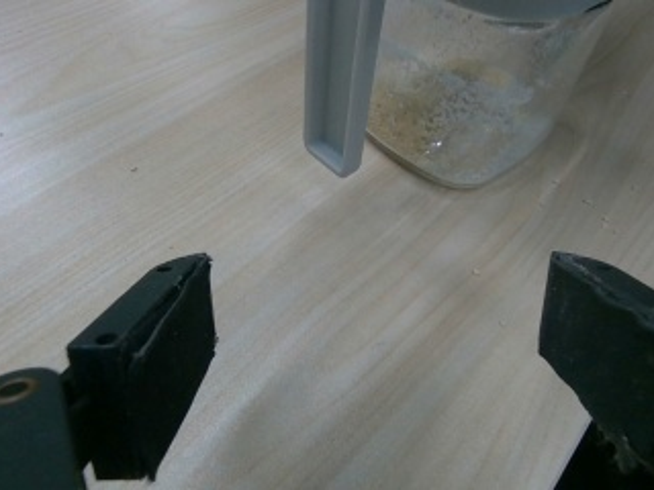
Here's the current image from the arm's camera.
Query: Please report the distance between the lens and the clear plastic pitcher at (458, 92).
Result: About 5.6 inches from the camera.
